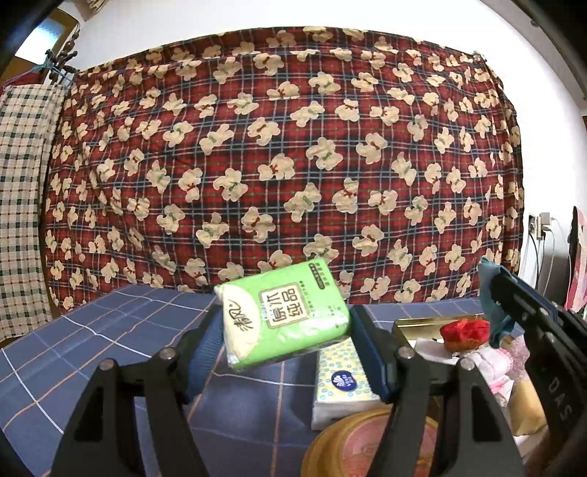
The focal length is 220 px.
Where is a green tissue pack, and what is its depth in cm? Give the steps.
Position in the image: (282, 315)
Edges: (224, 329), (342, 298)
Size in pixels = √((342 - 224)² + (329 - 298)²) = 122 px
True size ≈ 6.4 cm
Depth = focal length × true size / size in pixels = 220 × 6.4 / 122 = 11.5 cm
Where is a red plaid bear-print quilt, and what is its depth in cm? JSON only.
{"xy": [278, 154], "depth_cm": 44.4}
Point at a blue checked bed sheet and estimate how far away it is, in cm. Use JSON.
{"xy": [109, 341], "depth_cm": 25.2}
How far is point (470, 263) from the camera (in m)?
0.488
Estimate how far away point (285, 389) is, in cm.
23.0
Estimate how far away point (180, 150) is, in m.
0.439
